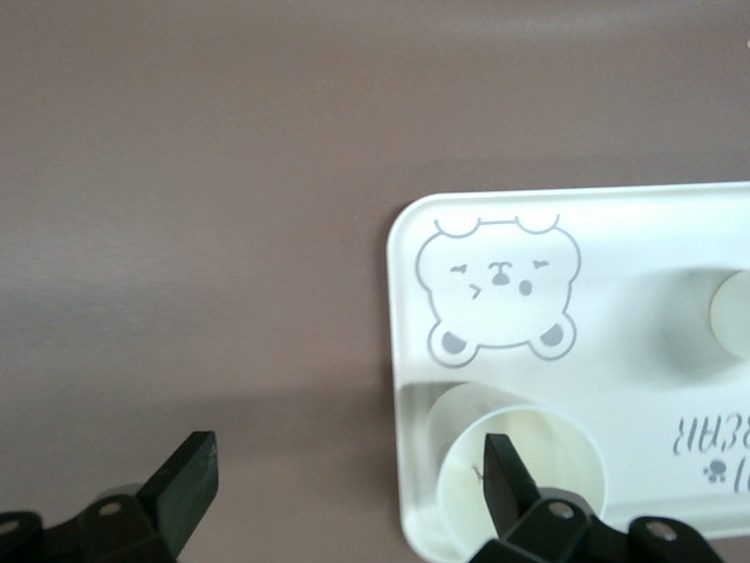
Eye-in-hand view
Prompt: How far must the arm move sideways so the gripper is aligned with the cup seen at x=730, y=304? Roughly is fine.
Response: 23 cm right.

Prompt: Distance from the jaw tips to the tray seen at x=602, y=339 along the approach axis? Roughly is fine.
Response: 12 cm.

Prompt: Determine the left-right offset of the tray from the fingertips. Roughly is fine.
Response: 15 cm right.

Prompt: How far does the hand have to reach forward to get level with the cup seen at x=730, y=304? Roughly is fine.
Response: 12 cm.

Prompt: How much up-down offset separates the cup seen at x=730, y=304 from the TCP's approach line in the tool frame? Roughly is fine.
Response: 4 cm up.

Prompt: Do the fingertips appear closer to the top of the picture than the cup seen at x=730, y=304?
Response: No.

